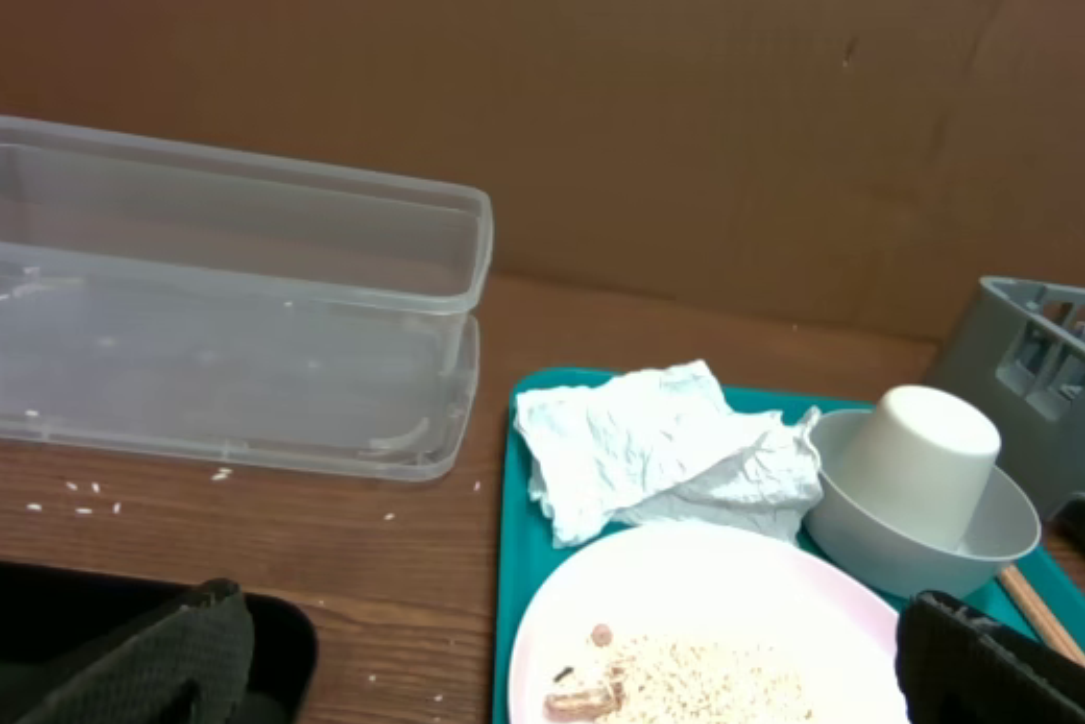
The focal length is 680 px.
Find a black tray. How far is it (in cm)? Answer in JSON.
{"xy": [3, 616], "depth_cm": 22.6}
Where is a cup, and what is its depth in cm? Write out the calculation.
Position in the image: (912, 468)
Opposite edges: (884, 522), (948, 395)
Size in the image = √((948 − 884)² + (522 − 395)²) = 142 px
Real size ≈ 7.4 cm
Distance from the camera = focal length × real size ÷ size in the image = 680 × 7.4 ÷ 142 = 35.4 cm
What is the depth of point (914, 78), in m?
0.53
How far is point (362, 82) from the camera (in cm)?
53.6
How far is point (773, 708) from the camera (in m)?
0.27
